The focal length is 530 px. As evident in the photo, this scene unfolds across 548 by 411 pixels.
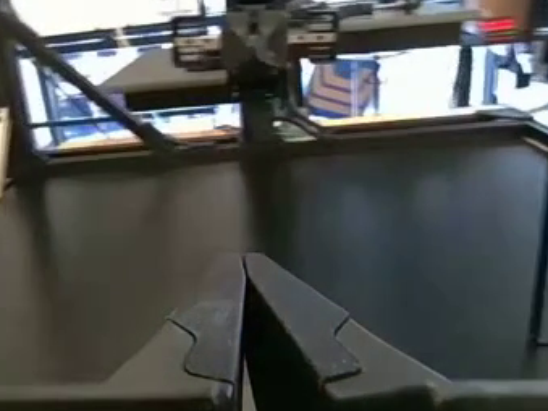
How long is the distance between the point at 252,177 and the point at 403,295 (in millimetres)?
297

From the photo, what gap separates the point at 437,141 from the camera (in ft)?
2.483

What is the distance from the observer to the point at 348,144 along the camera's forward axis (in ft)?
2.509

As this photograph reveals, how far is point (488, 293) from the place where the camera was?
1.388ft

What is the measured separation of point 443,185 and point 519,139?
0.640 ft

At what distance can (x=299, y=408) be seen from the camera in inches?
2.76

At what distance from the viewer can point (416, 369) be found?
0.216 feet

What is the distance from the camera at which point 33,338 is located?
380 millimetres

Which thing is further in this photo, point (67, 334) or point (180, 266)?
point (180, 266)

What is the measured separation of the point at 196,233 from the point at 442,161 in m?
0.336

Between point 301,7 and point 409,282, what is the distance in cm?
30.9

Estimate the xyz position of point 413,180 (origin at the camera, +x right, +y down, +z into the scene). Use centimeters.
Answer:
(15.7, -3.0, 63.6)

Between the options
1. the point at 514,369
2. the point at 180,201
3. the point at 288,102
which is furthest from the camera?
the point at 288,102

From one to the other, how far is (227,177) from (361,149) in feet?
0.646

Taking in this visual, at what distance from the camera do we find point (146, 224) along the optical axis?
0.555 metres

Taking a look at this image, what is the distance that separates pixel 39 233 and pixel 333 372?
0.549 m

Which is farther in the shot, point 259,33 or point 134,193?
point 134,193

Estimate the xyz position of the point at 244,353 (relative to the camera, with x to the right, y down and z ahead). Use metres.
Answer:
(-0.005, 0.026, 0.092)

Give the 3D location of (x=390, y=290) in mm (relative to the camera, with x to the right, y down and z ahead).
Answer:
(88, 66, 430)

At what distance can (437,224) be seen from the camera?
0.528 meters

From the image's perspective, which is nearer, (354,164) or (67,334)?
(67,334)

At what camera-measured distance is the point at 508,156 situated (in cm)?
69.2

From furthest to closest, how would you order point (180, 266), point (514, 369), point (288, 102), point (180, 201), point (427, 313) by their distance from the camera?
point (288, 102), point (180, 201), point (180, 266), point (427, 313), point (514, 369)
